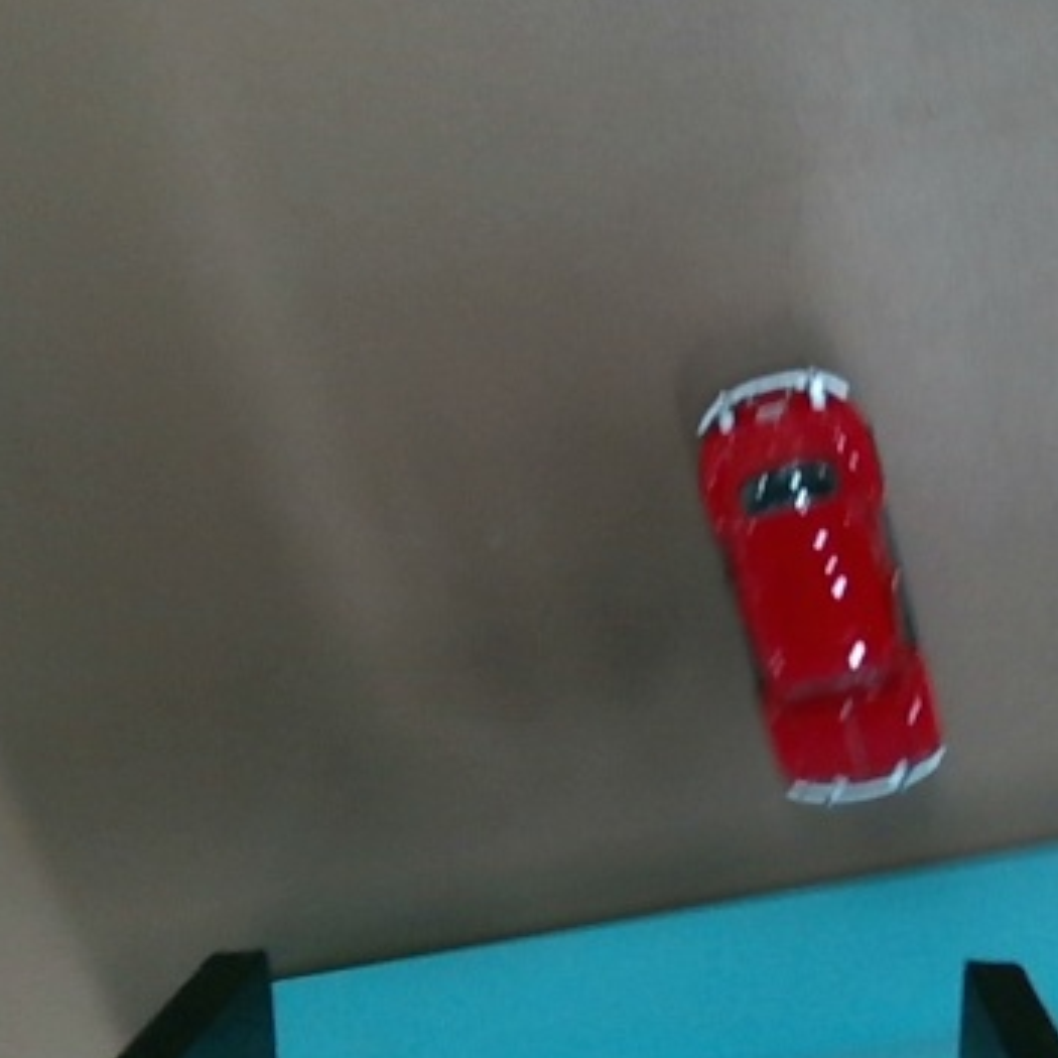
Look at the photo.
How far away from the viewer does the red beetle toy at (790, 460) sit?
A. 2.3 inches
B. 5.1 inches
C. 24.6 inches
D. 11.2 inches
D. 11.2 inches
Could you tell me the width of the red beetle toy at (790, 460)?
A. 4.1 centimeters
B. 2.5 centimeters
A. 4.1 centimeters
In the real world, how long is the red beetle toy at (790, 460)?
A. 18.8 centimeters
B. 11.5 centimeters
B. 11.5 centimeters
